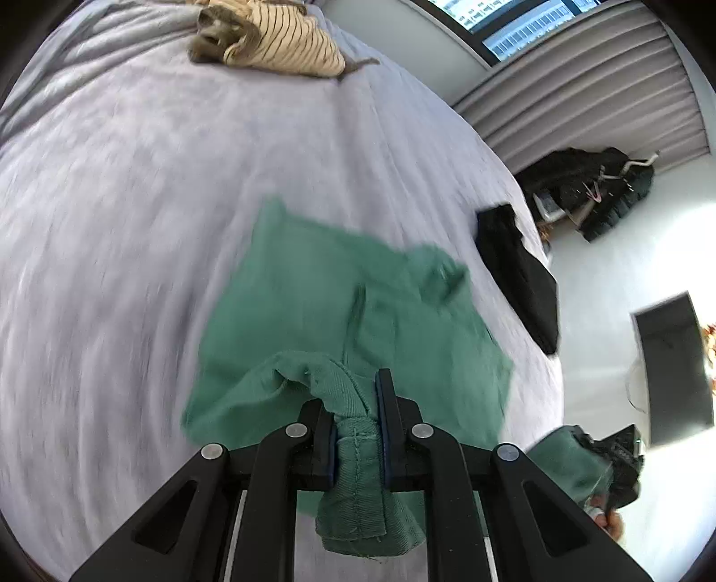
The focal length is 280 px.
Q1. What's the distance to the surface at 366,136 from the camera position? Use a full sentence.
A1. The surface at 366,136 sits 49.0 centimeters from the camera.

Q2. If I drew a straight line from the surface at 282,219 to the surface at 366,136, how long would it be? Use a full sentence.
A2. The distance of the surface at 282,219 from the surface at 366,136 is about 30.4 centimeters.

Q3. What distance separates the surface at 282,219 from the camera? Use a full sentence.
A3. The depth of the surface at 282,219 is 33.6 centimeters.

